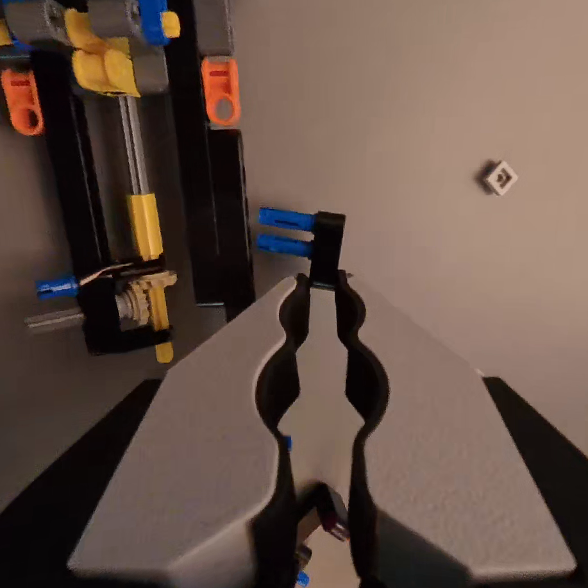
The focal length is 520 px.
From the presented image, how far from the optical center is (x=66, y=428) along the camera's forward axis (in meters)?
0.17

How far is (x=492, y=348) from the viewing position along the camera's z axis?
18.6 cm

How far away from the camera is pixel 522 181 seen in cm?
17.2

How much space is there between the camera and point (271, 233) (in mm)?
162

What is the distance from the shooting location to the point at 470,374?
93mm

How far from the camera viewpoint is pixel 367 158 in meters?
0.16

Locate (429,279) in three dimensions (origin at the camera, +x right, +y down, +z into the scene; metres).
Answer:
(0.047, -0.004, 0.175)

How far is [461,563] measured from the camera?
0.199 ft

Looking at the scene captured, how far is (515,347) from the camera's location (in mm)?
187

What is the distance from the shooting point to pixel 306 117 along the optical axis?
6.16 inches
